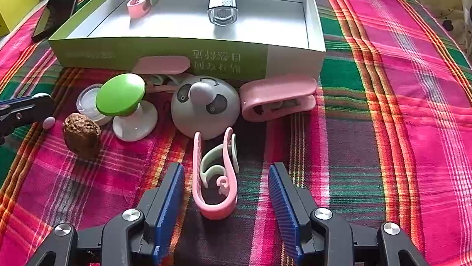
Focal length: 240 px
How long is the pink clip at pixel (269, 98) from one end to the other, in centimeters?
~4.5 centimeters
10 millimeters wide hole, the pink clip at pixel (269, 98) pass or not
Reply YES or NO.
NO
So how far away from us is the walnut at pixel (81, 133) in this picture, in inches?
~4.8 inches
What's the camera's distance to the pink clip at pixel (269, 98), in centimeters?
~13.3 centimeters
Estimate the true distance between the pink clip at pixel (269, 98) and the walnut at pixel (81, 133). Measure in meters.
~0.113 meters
